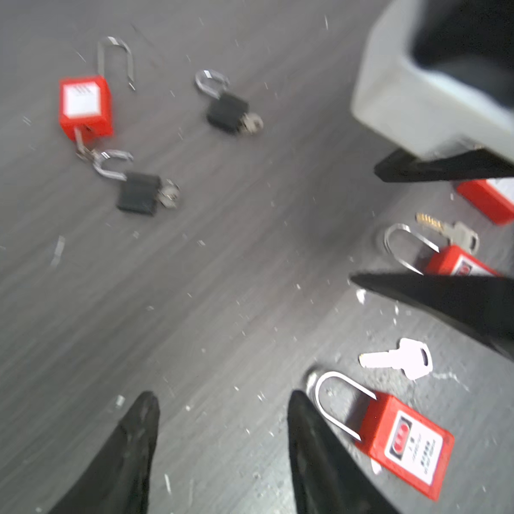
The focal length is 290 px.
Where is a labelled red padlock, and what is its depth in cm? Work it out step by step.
Position in the image: (404, 441)
Edge pixels: (366, 454), (401, 402)
Span in the image = sqrt((401 - 366)^2 + (454 - 402)^2) = 63 px
Physical span: about 3.8 cm
Distance = focal length * physical span / span in the image = 290 * 3.8 / 63 = 17.5 cm
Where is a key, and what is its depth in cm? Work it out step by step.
Position in the image: (410, 359)
Edge pixels: (394, 368), (402, 338)
Span in the image = sqrt((402 - 394)^2 + (368 - 338)^2) = 31 px
Physical span: about 2.2 cm
Distance = focal length * physical span / span in the image = 290 * 2.2 / 31 = 20.6 cm
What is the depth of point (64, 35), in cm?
29.5
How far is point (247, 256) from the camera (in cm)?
23.3
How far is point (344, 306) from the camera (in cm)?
22.3
